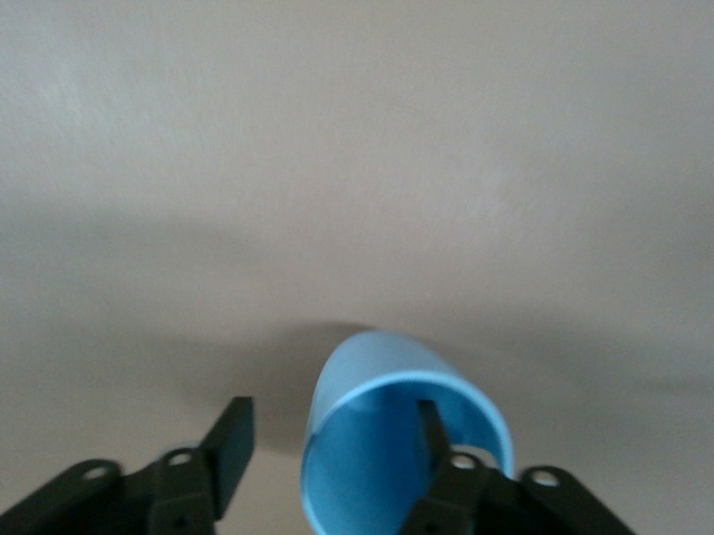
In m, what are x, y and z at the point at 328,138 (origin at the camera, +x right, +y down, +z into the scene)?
(-0.017, -0.071, 0.231)

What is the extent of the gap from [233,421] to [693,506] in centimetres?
30.8

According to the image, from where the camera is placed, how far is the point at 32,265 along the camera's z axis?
228 millimetres

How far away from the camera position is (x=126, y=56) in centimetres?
21.8

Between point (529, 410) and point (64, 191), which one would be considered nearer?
point (64, 191)

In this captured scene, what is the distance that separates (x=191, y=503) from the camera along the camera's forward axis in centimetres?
8.9

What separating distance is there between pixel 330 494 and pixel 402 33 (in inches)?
8.82

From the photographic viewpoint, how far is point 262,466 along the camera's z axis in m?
0.252

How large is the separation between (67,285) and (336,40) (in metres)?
0.194

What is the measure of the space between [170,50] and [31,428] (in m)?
0.219

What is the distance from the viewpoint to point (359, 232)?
239 millimetres

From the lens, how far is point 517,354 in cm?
25.4

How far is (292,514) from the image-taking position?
0.258 meters

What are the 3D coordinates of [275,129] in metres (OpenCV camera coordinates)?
(-0.045, -0.075, 0.228)

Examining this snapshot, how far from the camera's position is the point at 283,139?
0.752 feet

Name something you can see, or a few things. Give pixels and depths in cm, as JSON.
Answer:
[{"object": "cup", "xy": [379, 447], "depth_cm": 21.7}]

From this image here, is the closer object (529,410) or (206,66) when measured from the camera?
(206,66)
